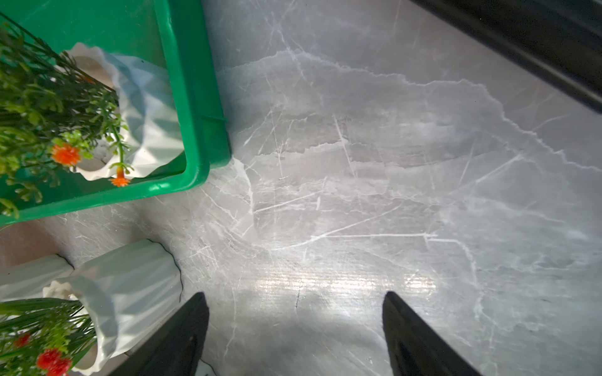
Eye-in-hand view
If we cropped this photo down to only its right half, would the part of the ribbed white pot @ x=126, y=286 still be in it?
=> No
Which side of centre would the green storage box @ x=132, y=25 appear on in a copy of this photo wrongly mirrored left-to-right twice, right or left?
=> Left
